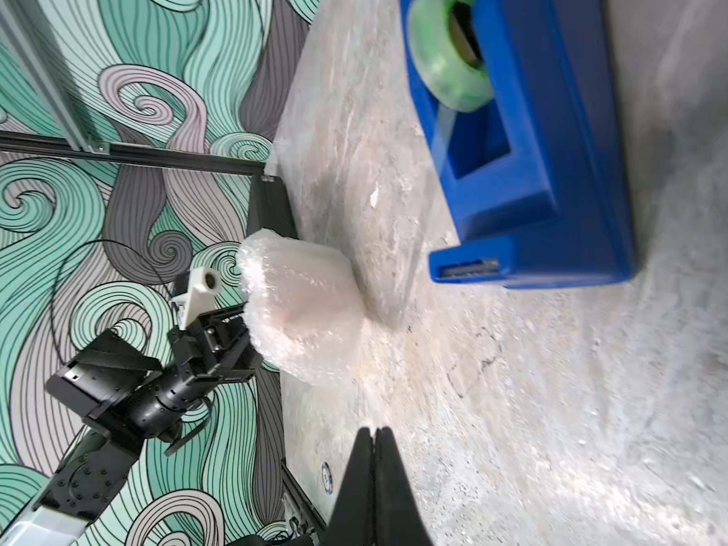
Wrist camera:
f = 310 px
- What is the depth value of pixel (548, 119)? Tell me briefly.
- Close to 0.107 meters.
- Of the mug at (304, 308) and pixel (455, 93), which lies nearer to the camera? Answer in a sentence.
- That's pixel (455, 93).
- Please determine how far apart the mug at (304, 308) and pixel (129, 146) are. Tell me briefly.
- Estimated: 0.751 meters.
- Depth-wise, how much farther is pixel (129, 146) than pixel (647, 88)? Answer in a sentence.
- My estimate is 0.633 meters.
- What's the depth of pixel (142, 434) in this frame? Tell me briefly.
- Roughly 0.361 meters from the viewpoint.
